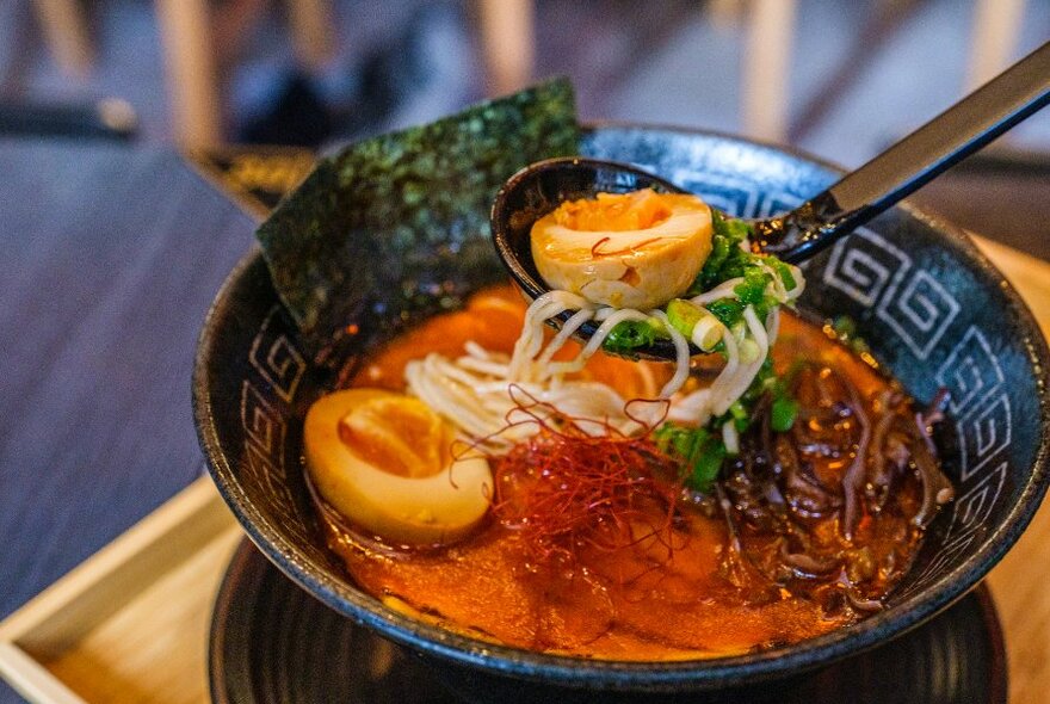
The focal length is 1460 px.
1. Let's figure out how wide the red chili threads is. Answer in metres. Roughly is fine.
To fit around the red chili threads, the fingers should spread 0.05 meters.
2. Let's figure out how wide the soft boiled egg half at (394, 468) is. Answer in metres. Roughly is fine.
To fit around the soft boiled egg half at (394, 468), the fingers should spread 0.03 meters.
3. How far does the seaweed sheet at (407, 205) lie from the point of view of this shot, in metres? Roughly is fine.
The scene depth at the seaweed sheet at (407, 205) is 0.43 meters.
4. What depth would a depth sensor at the camera report for the red chili threads, in metres? Roughly is fine.
The picture puts the red chili threads at a depth of 0.37 meters.
5. Estimate depth: the soft boiled egg half at (394, 468). Answer in metres. Roughly is fine.
The z-distance from the camera to the soft boiled egg half at (394, 468) is 0.37 meters.
6. Please estimate the real-world length of the soft boiled egg half at (394, 468), taking its longest visible dimension. Answer in metres. Roughly is fine.
The maximum extent of the soft boiled egg half at (394, 468) is roughly 0.05 meters.
